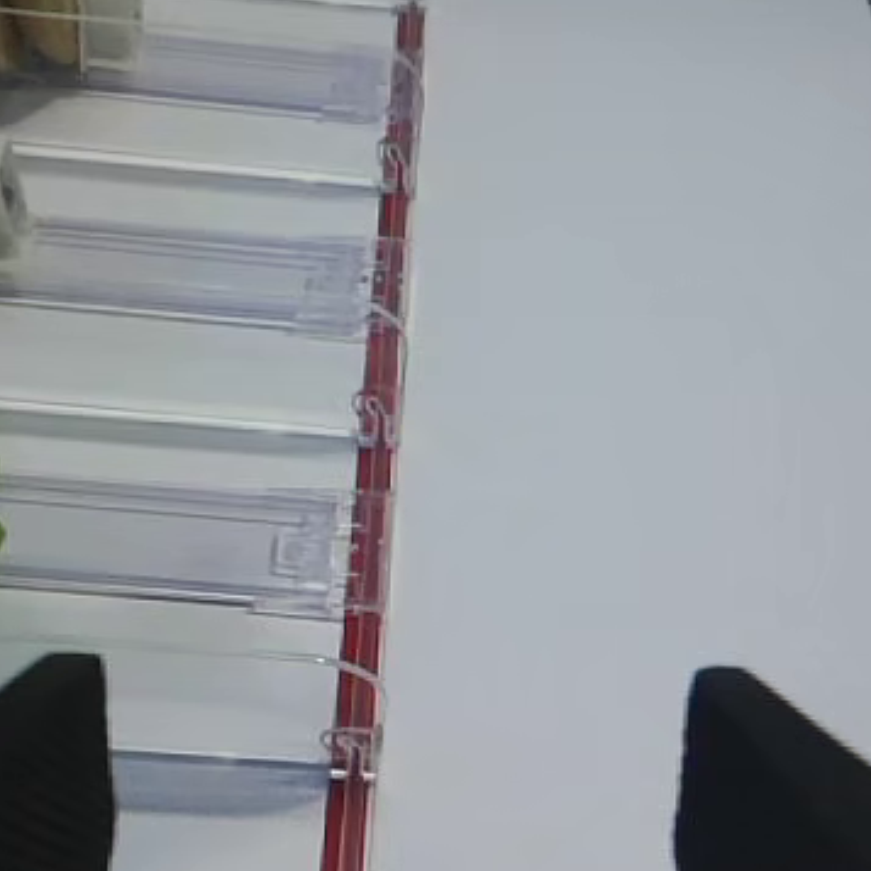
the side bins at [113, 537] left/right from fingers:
8.2 cm left
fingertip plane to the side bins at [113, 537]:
20.0 cm
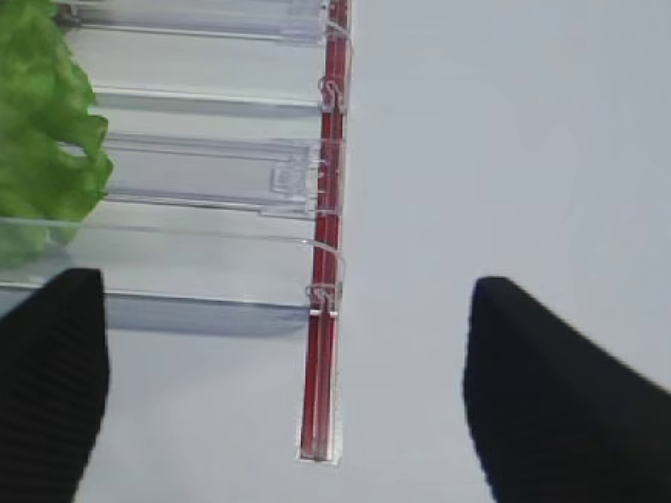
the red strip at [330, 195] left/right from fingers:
1.7 cm right
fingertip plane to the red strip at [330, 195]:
20.5 cm
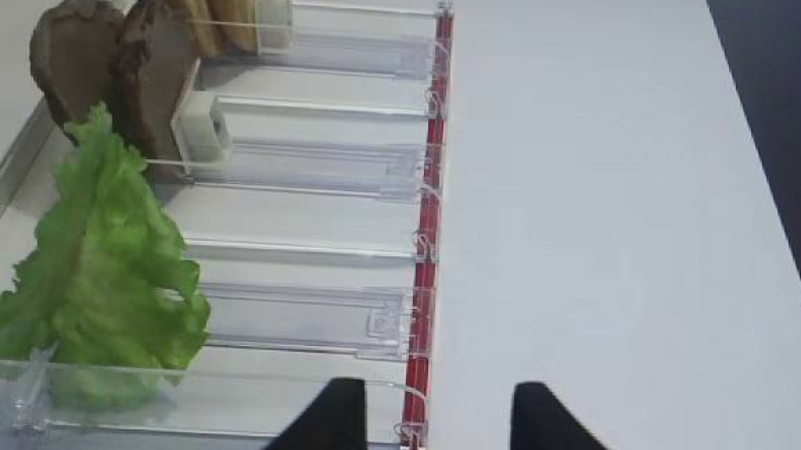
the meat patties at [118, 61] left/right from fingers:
15.0 cm left
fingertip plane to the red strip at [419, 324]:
20.1 cm
